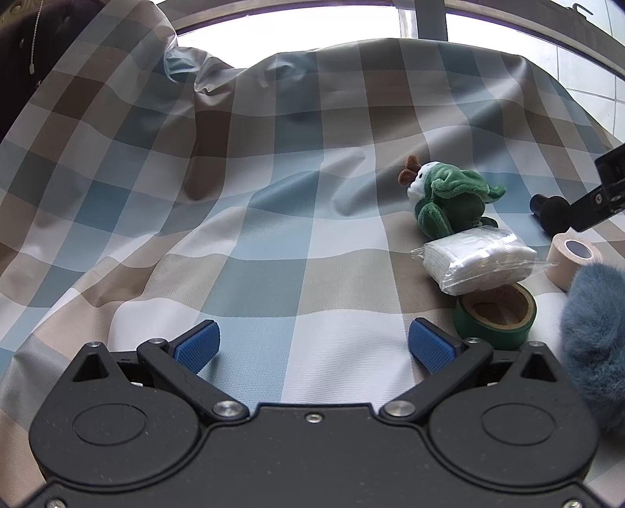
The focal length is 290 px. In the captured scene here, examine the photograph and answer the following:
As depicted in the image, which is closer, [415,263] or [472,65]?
[415,263]

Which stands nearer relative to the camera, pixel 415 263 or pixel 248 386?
pixel 248 386

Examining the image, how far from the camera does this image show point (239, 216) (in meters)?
0.259

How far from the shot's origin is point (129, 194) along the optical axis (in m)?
0.308

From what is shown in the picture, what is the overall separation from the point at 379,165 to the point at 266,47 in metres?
0.511

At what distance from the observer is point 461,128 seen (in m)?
0.293

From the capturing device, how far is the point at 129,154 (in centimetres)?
31.5

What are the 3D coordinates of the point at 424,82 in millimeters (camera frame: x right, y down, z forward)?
(153, -242, 337)

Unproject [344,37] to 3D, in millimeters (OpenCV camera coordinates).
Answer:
(68, -505, 537)

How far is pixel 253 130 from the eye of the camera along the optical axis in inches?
13.87

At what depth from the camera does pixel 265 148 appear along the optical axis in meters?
0.352

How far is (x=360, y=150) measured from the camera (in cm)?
33.1

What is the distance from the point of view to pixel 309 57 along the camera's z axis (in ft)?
1.152

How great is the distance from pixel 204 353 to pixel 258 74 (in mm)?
384

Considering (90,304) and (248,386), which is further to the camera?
(90,304)

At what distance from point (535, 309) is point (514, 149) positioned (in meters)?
0.279

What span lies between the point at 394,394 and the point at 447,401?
63 mm
